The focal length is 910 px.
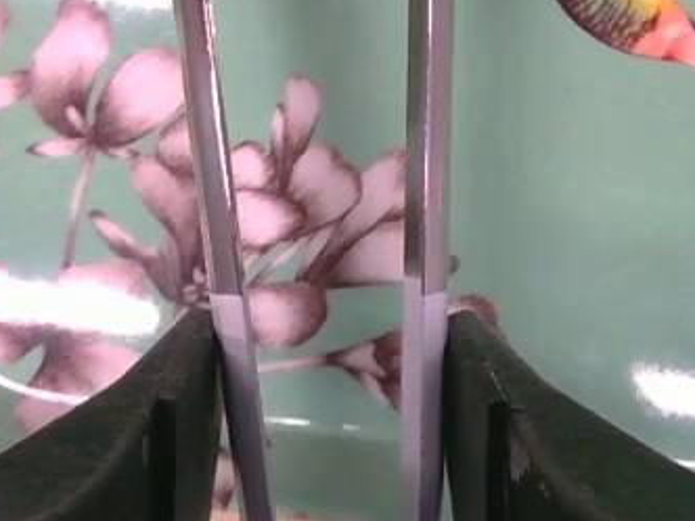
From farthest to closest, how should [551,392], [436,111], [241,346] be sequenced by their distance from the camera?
[436,111]
[241,346]
[551,392]

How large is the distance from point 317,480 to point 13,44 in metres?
0.106

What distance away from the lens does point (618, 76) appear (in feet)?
0.547

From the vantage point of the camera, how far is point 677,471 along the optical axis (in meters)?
0.085

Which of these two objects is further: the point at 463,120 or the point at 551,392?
the point at 463,120

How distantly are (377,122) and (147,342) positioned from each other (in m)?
0.065

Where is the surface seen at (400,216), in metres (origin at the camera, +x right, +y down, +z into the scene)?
(0.010, -0.009, 0.176)

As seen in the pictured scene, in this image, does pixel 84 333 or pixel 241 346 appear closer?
pixel 241 346

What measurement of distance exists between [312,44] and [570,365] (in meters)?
0.081

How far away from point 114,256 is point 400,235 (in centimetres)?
5.7

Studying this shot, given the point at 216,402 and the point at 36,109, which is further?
the point at 36,109

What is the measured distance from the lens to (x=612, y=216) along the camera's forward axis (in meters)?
0.173

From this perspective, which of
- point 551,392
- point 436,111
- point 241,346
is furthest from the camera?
point 436,111

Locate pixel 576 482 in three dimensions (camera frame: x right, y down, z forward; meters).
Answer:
(0.020, 0.019, 0.079)

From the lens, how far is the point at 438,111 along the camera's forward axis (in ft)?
0.557

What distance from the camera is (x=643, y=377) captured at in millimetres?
181

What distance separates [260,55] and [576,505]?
0.391ft

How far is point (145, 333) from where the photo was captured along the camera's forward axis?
184 millimetres

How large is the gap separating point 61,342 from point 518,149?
0.327ft

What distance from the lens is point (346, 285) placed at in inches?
7.07

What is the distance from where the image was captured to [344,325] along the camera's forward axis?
18.2cm

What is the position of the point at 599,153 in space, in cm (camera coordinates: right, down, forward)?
(4.8, -2.0, 17.0)

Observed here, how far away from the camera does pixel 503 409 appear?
10.0 centimetres
